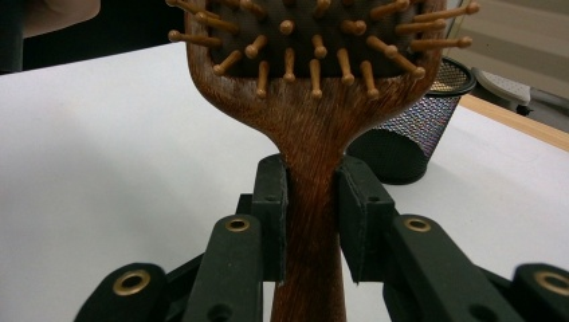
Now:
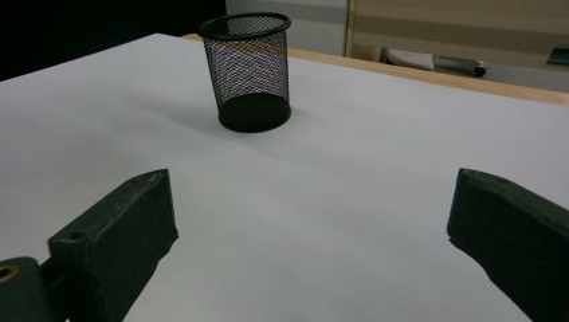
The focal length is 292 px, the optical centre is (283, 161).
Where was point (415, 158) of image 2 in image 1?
out of view
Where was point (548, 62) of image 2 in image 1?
out of view
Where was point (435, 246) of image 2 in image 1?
out of view
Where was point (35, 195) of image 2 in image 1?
[170, 208]
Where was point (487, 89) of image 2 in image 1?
out of view
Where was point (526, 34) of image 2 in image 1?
out of view
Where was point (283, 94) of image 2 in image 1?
[432, 151]
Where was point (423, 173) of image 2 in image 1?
out of view
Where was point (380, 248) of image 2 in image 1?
out of view
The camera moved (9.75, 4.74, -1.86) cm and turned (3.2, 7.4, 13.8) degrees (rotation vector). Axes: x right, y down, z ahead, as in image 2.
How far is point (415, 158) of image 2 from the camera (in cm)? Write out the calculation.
In image 1: out of view, so can't triangulate
Estimated depth ≈ 26.1 cm
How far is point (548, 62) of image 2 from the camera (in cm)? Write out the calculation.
In image 1: out of view, so can't triangulate
Estimated depth ≈ 108.7 cm
